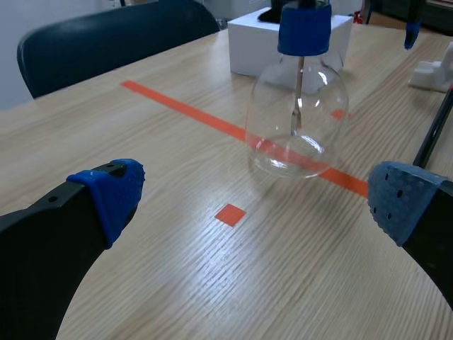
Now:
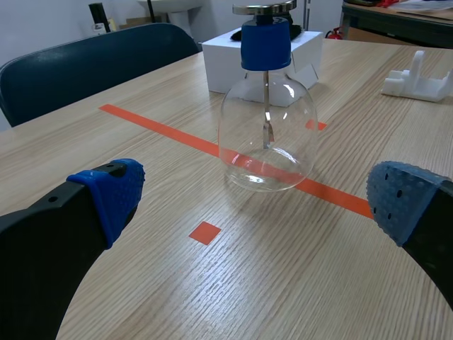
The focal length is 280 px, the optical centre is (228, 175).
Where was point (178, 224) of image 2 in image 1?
[204, 205]
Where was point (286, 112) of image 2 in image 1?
[318, 100]
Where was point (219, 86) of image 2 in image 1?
[243, 68]
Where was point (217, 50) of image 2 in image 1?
[244, 30]
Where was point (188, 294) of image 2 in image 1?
[215, 273]
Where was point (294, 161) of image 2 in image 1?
[320, 150]
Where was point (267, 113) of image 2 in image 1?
[299, 100]
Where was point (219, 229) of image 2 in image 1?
[244, 212]
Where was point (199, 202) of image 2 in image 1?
[224, 184]
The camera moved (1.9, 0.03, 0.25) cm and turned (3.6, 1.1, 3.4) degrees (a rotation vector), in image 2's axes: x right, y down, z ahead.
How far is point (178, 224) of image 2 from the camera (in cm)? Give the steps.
Same point in image 1: (204, 205)
Lens distortion: small
With the camera's turn undone = (204, 205) rotated by (-3.6, -1.1, -3.4) degrees = (201, 225)
Disparity in x = 201 − 178 = 23 px
Pixels from centre = 201 − 228 = -27 px
Depth = (focal length × move right − pixels from centre × move ahead) ÷ disparity = (280 × 1.9 − (-27) × 0.25) ÷ 23 = (532 − (-6.75)) ÷ 23 = 538.75 ÷ 23 = 23.4 cm
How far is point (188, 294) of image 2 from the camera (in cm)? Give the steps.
Same point in image 1: (215, 273)
Lens distortion: small
With the camera's turn undone = (215, 273) rotated by (-3.6, -1.1, -3.4) degrees = (216, 294)
Disparity in x = 216 − 188 = 28 px
Pixels from centre = 216 − 228 = -12 px
Depth = (focal length × move right − pixels from centre × move ahead) ÷ disparity = (280 × 1.9 − (-12) × 0.25) ÷ 28 = (532 − (-3)) ÷ 28 = 535 ÷ 28 = 19.1 cm
